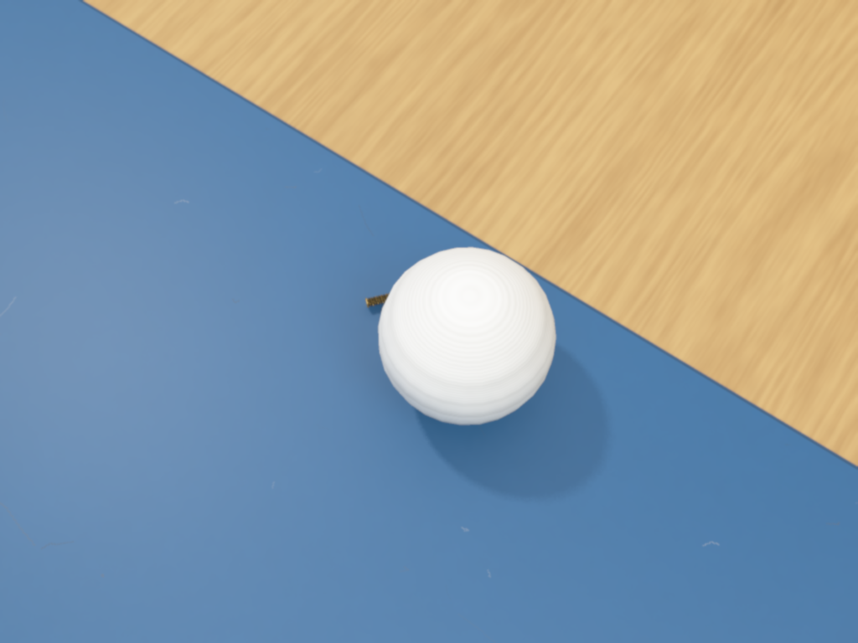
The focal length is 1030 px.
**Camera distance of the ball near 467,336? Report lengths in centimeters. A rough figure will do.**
23 cm

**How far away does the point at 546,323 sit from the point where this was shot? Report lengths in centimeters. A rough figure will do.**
24 cm

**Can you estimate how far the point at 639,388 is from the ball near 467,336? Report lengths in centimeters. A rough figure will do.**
6 cm

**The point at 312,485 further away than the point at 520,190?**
No

